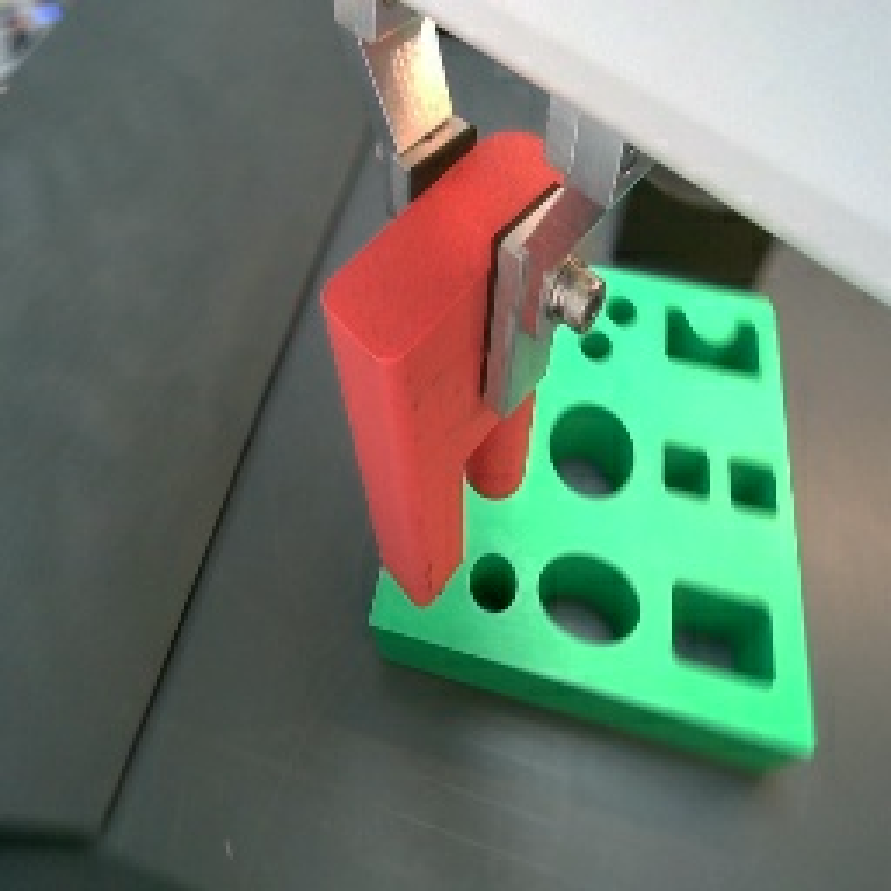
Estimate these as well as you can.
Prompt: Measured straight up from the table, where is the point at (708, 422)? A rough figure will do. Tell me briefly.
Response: Measured up from the table, the point at (708, 422) is at 49 millimeters.

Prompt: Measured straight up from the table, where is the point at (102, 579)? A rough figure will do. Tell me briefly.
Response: Relative to the table, the height of the point at (102, 579) is 45 millimeters.

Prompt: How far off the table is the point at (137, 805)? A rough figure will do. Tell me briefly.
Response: Measured up from the table, the point at (137, 805) is at 0 millimeters.

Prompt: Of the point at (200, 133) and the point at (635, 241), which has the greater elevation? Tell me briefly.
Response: Of the point at (200, 133) and the point at (635, 241), the point at (200, 133) is higher.

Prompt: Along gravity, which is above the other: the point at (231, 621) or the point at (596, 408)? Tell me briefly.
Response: The one that's higher is the point at (596, 408).

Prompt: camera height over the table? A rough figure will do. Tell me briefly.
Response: The lens's height over the table is 342 millimeters.

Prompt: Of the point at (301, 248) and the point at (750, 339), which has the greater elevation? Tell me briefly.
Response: The one that's higher is the point at (750, 339).

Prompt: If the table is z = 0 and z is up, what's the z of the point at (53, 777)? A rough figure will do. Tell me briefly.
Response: The point at (53, 777) is 31 millimeters above the table.

